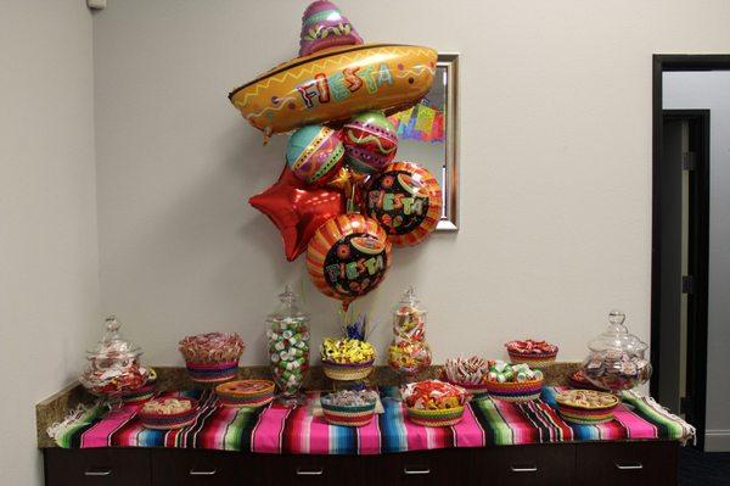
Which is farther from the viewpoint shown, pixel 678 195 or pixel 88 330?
pixel 678 195

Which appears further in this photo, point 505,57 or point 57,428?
point 505,57

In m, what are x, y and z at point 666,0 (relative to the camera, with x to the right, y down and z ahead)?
(1.15, -0.93, 2.41)

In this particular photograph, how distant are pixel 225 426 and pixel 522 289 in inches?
47.5

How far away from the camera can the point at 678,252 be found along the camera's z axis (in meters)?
3.83

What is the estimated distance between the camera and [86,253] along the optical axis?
91.1 inches

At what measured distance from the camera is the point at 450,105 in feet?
7.82

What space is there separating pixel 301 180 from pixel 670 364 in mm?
2910

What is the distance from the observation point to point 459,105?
2.39 metres

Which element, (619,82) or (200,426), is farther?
(619,82)

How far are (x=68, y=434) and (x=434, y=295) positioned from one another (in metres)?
1.34

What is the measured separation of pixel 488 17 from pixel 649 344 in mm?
1405

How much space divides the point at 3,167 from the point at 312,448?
4.00 ft

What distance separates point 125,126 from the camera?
239 cm

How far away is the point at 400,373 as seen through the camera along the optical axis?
225 cm

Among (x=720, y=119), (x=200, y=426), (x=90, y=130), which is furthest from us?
(x=720, y=119)

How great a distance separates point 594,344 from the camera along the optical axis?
2238 millimetres

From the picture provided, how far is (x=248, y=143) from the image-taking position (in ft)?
7.86

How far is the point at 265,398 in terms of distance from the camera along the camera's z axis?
7.09ft

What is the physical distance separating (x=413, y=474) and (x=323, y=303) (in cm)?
74

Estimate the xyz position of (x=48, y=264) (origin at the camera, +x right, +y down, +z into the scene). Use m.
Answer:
(-1.03, 0.07, 2.04)

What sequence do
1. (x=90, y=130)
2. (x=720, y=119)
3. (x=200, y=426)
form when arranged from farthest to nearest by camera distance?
(x=720, y=119), (x=90, y=130), (x=200, y=426)

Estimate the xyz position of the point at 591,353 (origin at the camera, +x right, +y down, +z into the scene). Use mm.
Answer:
(802, 391, 2227)
